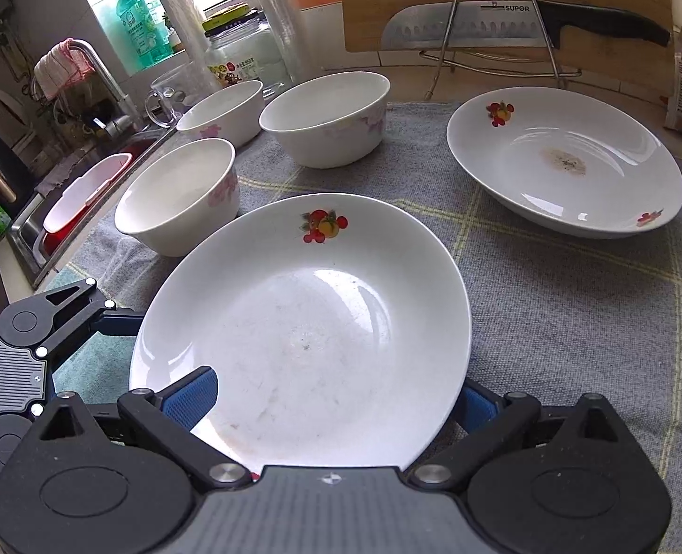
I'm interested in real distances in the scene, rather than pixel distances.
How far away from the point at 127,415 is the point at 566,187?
26.4 cm

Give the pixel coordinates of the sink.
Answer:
(76,203)

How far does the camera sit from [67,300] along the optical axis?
0.17m

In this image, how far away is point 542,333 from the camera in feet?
0.50

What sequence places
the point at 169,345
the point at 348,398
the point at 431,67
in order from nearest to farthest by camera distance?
the point at 348,398
the point at 169,345
the point at 431,67

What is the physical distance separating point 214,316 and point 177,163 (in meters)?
0.16

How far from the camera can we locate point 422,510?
0.148 feet

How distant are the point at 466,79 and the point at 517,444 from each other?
393 millimetres

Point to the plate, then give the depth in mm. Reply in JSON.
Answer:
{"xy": [306, 325], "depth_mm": 187}

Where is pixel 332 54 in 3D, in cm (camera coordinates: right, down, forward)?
(-1.0, -32.9, 44.2)

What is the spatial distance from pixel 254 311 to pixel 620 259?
0.740 ft

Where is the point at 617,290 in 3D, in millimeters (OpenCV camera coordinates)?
(154, 6, 150)

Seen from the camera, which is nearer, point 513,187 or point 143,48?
point 513,187

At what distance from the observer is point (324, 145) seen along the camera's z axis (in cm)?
24.4

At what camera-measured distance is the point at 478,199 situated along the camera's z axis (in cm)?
21.9

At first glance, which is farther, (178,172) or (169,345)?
(178,172)

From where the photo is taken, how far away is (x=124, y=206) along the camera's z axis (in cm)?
24.5

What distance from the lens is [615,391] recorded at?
0.12 metres

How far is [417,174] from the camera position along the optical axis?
0.811ft
